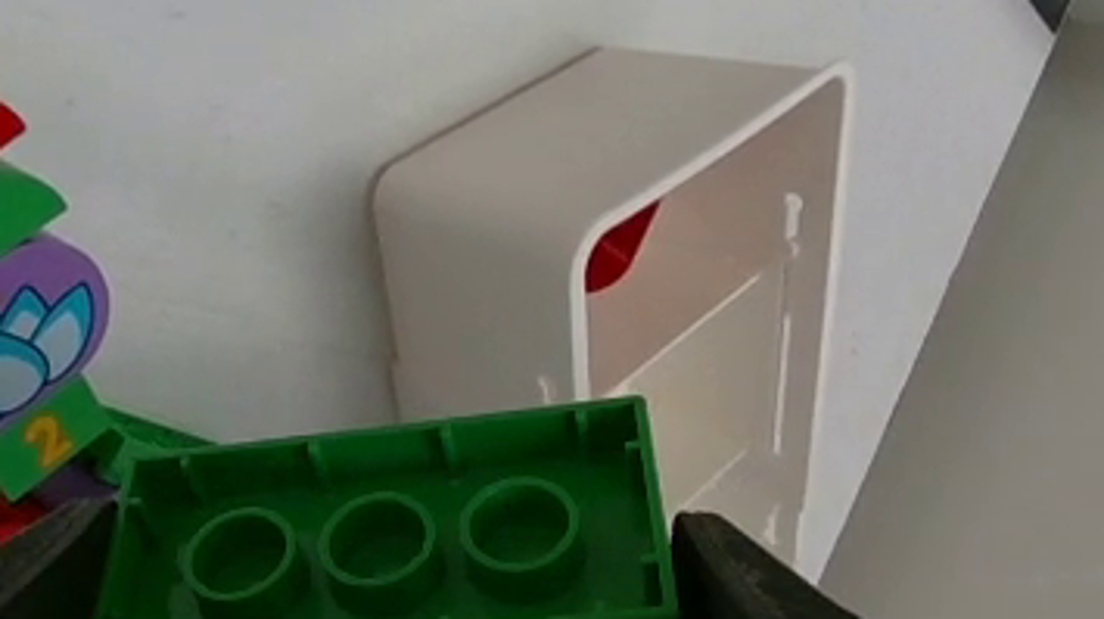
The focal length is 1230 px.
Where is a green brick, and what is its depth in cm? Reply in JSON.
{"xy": [471, 549], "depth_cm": 12.8}
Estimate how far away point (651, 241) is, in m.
0.471
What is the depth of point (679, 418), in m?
0.519
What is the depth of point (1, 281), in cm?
27.4
